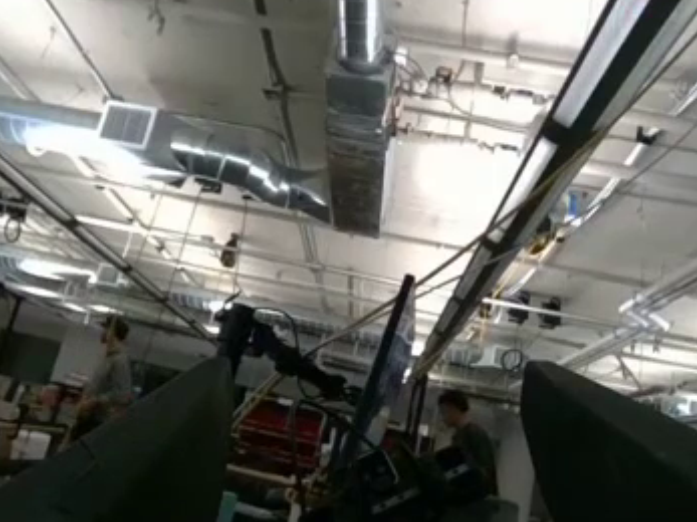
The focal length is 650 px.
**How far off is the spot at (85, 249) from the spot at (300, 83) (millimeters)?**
2577mm.

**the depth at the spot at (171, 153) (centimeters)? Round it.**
305cm.

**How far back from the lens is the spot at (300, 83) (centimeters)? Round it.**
290cm.

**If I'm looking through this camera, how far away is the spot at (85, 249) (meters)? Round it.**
4.69m.

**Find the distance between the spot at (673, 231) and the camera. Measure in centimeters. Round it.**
339cm.

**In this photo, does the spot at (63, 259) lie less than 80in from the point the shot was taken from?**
No.

